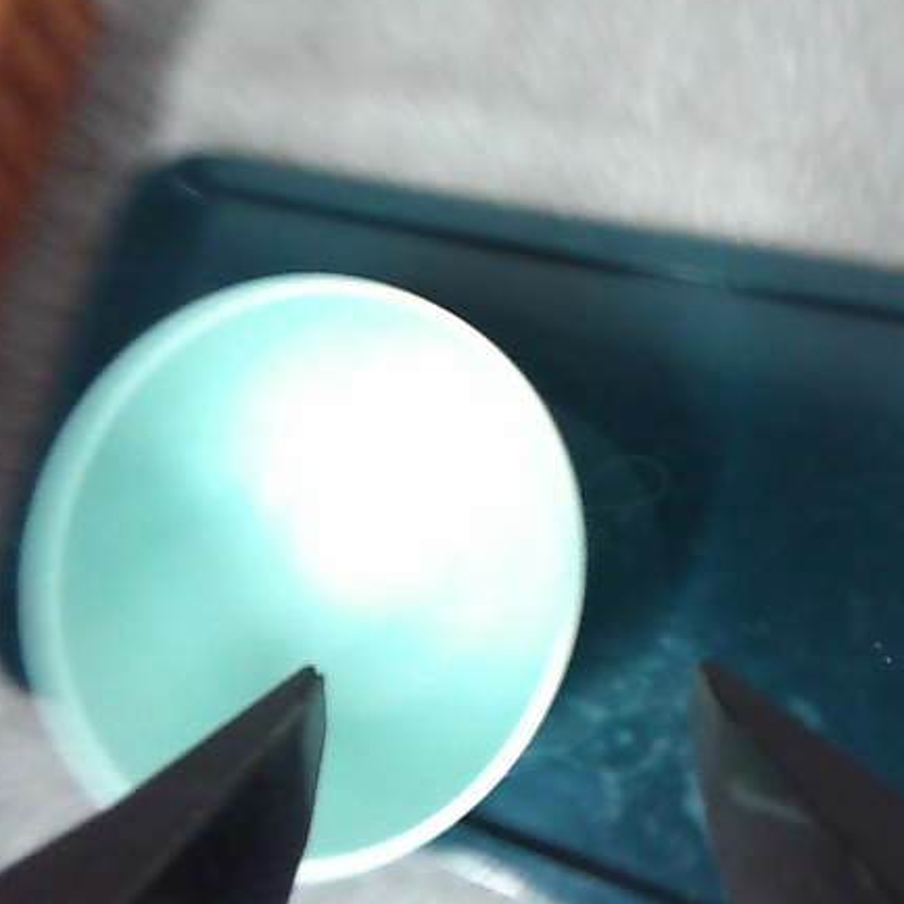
(1) does the tray at (836,460) fall within 7 centimetres of gripper tips
Solution: no
(2) Lateral offset, tool tip to the teal bowl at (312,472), in centimeters?
Solution: left 5.1
